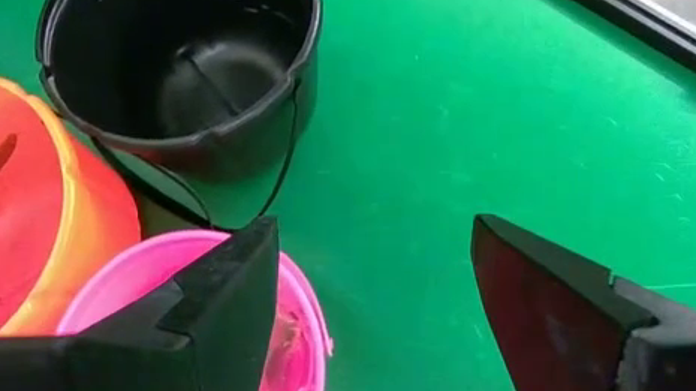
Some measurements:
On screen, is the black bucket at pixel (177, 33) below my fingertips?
No.
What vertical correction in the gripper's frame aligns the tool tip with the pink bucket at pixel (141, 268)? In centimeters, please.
Down: 11 centimeters.
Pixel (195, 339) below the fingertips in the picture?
Yes.
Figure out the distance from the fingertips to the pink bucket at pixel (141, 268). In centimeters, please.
Approximately 22 centimeters.
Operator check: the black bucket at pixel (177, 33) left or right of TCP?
Left.
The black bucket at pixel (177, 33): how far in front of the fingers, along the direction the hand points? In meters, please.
Approximately 0.32 meters.
